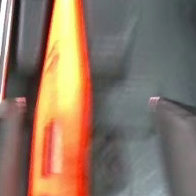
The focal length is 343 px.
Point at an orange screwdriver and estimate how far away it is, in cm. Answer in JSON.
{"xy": [59, 134], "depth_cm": 11.3}
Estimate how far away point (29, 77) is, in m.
0.122
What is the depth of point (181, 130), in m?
0.085
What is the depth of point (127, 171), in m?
0.130
